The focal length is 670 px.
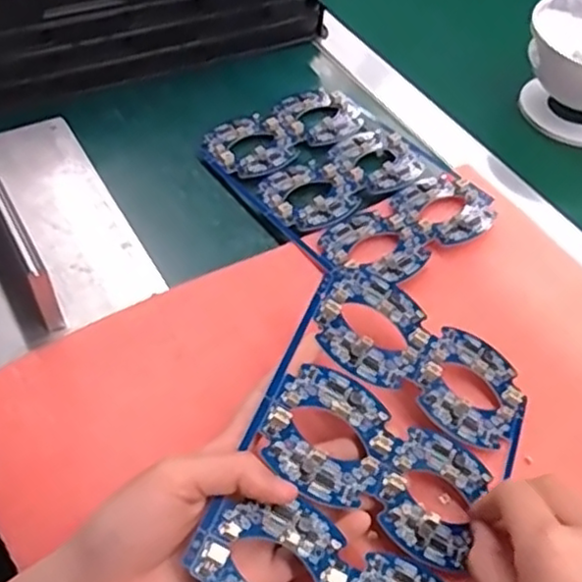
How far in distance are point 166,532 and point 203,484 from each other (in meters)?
0.025

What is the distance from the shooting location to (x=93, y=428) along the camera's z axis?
1.165 ft

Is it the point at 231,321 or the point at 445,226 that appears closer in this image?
the point at 231,321

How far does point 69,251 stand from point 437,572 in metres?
0.291

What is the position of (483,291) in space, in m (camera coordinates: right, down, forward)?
(0.125, 0.001, 0.435)

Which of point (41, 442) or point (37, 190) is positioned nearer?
point (41, 442)

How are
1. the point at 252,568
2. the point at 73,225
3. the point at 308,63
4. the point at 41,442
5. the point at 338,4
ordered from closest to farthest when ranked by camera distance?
the point at 252,568
the point at 41,442
the point at 73,225
the point at 308,63
the point at 338,4

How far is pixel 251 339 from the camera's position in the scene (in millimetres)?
404

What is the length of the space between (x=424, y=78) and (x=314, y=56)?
36.6 centimetres

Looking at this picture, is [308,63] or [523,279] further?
[308,63]

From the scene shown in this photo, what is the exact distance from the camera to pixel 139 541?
274mm

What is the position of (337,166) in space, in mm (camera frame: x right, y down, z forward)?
(34, -91, 500)

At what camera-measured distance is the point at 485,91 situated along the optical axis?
97.4 cm

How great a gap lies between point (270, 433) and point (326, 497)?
1.56 inches

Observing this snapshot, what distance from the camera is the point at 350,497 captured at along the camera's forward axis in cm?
31.5

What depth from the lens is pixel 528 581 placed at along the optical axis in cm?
25.1

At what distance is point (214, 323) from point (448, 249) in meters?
0.164

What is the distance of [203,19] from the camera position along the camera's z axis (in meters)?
0.557

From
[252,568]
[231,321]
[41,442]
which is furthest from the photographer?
[231,321]

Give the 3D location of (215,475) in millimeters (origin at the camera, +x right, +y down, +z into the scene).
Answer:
(-32, 78, 281)

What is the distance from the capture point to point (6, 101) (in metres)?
0.532

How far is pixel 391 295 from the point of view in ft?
1.250

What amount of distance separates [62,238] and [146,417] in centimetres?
14.8
